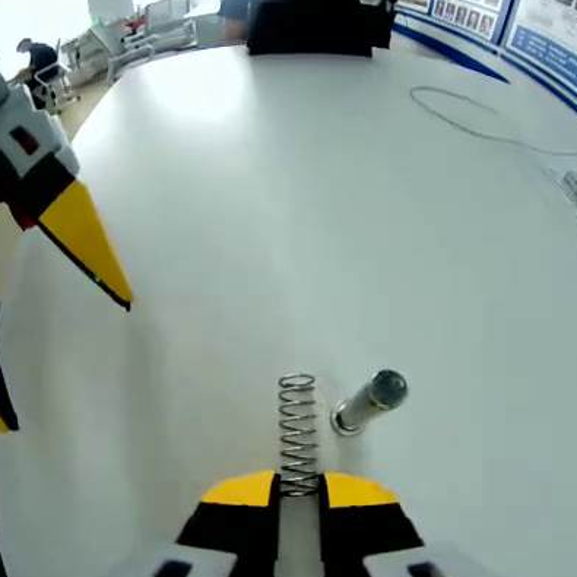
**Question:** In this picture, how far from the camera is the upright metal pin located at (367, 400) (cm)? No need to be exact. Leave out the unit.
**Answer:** 9

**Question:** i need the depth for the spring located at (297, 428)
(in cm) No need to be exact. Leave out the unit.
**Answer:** 13

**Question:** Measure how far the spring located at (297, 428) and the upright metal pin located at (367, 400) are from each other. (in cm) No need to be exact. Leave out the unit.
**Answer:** 5

